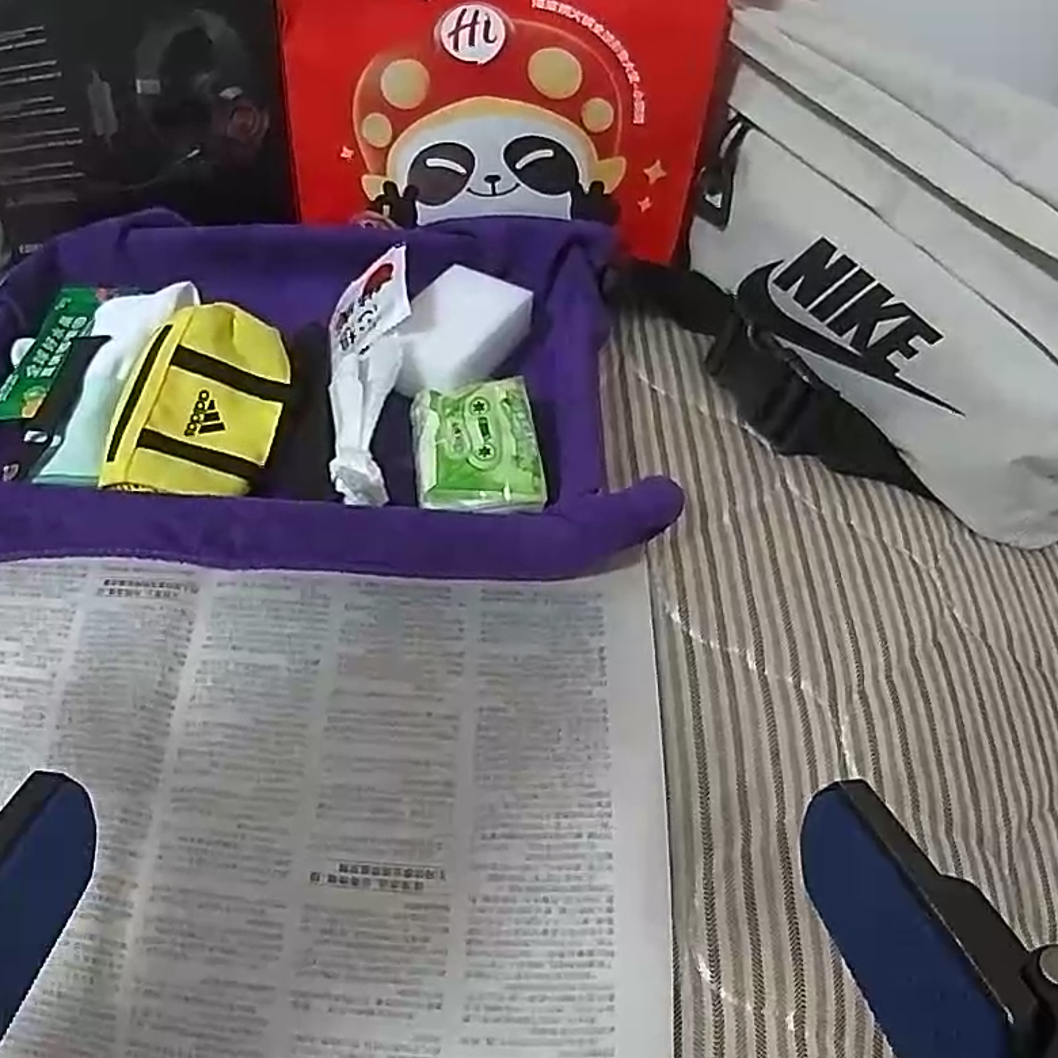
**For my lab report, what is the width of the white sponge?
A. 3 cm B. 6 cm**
B

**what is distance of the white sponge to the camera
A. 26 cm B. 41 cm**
B

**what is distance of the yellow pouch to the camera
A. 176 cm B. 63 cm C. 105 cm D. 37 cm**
D

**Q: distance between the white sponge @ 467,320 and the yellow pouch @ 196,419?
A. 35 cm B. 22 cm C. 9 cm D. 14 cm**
D

